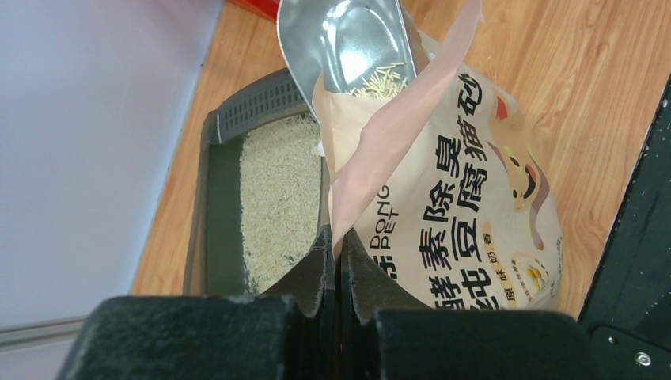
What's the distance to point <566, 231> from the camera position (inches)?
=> approx. 13.0 in
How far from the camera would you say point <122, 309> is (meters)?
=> approx. 0.034 m
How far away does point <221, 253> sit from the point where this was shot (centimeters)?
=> approx. 51.1 cm
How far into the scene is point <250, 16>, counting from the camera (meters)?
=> approx. 0.635 m
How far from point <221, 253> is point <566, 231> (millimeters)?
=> approx. 440 mm
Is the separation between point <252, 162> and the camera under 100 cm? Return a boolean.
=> true
